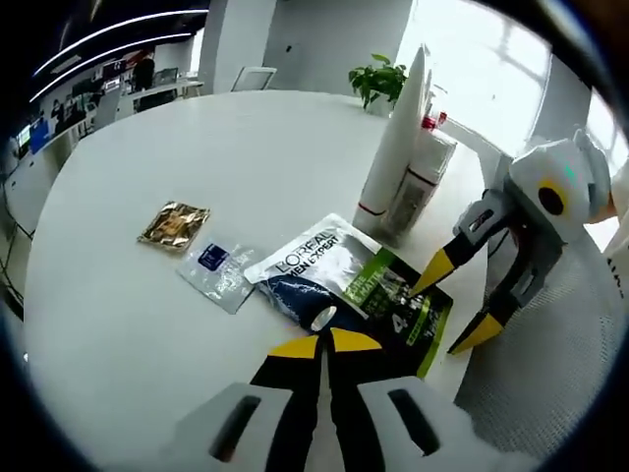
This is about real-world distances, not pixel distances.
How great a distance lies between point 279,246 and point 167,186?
0.18m

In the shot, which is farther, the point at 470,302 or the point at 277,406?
the point at 470,302

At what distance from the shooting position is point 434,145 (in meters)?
0.14

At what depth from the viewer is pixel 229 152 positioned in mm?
294

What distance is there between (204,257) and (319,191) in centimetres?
15.8

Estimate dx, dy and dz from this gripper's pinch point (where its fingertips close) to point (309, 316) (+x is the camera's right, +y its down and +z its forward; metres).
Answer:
(-0.005, 0.006, 0.014)

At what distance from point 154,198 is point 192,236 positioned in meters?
0.10

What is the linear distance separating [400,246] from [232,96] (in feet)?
2.99

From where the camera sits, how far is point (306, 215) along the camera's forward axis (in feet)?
0.71

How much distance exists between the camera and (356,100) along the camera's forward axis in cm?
124.6

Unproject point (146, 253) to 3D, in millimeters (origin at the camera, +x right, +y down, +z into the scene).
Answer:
(-157, 16, 140)

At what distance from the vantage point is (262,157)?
0.29 m

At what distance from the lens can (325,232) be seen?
20.2 cm

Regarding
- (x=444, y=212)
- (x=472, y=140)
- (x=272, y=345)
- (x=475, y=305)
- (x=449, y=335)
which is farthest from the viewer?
(x=472, y=140)

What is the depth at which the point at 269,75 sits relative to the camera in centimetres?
105.9

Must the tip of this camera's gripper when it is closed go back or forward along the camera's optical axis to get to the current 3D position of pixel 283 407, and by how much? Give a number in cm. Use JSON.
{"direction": "back", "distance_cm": 8.0}

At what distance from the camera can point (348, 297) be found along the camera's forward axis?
0.506 feet

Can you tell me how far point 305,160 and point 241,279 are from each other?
226 mm

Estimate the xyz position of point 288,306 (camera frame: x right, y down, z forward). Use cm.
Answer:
(-2.2, 5.0, 14.1)

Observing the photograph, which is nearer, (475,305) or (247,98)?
(475,305)

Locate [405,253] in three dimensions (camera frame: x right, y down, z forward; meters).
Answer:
(0.092, 0.019, 0.208)

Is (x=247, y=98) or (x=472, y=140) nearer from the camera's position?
(x=247, y=98)

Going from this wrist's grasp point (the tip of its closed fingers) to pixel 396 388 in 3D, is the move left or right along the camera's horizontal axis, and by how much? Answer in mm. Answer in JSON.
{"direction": "right", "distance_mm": 27}

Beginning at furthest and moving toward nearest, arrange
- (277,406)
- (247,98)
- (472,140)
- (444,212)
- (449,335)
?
(472,140) → (247,98) → (444,212) → (449,335) → (277,406)

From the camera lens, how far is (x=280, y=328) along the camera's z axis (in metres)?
0.13

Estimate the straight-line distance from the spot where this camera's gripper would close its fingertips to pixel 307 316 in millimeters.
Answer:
16

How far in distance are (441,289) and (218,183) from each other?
28.2 cm
